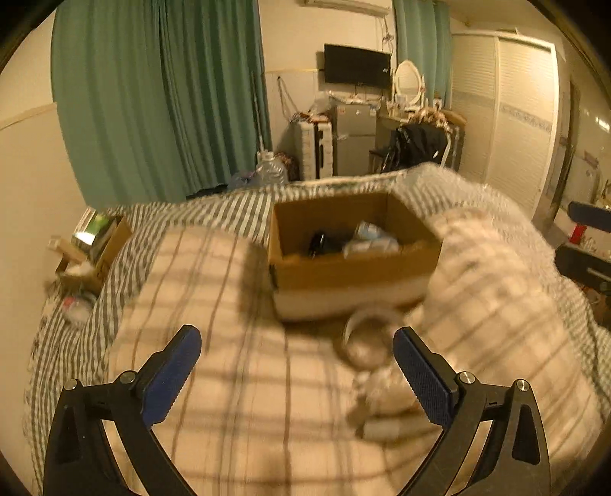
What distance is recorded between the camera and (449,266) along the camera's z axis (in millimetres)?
320

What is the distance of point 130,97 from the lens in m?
0.89

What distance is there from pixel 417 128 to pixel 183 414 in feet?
5.57

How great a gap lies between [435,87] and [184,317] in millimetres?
3145

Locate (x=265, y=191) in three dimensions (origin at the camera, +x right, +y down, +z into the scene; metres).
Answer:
(-0.079, -0.176, 0.571)

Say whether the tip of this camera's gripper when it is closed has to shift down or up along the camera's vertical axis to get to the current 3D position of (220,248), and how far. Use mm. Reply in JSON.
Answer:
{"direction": "up", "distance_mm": 55}

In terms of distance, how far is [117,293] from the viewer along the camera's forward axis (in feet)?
1.08

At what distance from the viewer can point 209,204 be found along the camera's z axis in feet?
1.55

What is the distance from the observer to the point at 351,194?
0.39m

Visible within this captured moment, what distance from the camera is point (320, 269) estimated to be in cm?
24.9

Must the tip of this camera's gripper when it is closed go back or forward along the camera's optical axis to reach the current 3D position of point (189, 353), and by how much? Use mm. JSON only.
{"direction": "back", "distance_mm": 37}

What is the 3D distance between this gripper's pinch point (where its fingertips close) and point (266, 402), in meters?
0.11

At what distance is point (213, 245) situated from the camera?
0.36 meters

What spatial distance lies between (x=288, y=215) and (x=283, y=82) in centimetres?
206.9

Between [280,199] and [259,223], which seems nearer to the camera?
[259,223]

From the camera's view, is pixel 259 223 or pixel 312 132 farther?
pixel 312 132

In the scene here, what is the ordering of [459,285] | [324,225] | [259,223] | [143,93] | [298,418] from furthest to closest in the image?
[143,93], [259,223], [324,225], [459,285], [298,418]

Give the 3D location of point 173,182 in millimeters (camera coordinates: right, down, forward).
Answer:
(-1052, -670, 1725)

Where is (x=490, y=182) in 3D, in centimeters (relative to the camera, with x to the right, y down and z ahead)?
(214.0, -86.3, 181.6)

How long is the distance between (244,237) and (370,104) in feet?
6.58

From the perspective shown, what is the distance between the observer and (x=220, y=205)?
1.554 feet

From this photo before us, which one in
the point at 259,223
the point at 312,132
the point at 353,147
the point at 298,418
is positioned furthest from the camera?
the point at 353,147

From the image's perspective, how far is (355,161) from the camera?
1.98 m

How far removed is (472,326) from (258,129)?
2.35 metres

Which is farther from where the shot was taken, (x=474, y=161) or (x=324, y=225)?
(x=474, y=161)

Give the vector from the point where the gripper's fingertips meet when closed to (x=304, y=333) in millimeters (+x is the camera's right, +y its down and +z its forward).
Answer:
(11, 58, 161)

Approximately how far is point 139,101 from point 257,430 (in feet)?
5.91
